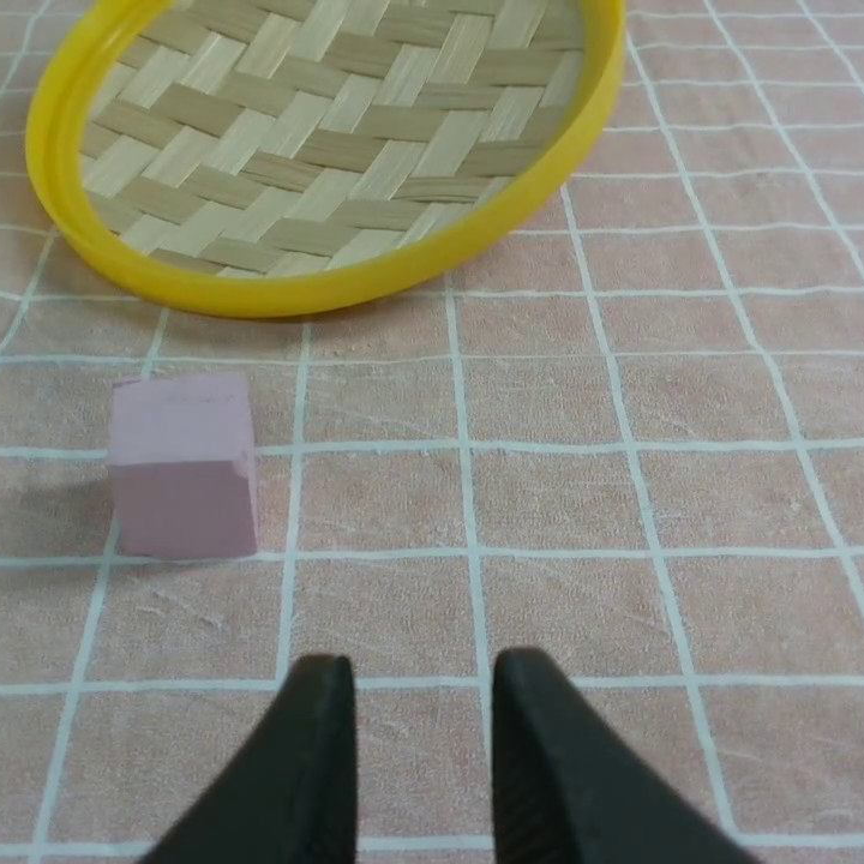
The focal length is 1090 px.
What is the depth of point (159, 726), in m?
0.246
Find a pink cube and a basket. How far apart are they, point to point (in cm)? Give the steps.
Pink cube: at (179, 427), depth ≈ 26.8 cm
Basket: at (291, 148), depth ≈ 41.6 cm
Gap in the image plane ≈ 11.1 cm
Depth gap = 41.6 − 26.8 = 14.8 cm
Distance = √(gap in the image plane² + depth gap²) = √(11.1² + 14.8²) = 18.5 cm
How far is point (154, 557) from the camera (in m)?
0.282
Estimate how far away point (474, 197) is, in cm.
36.6
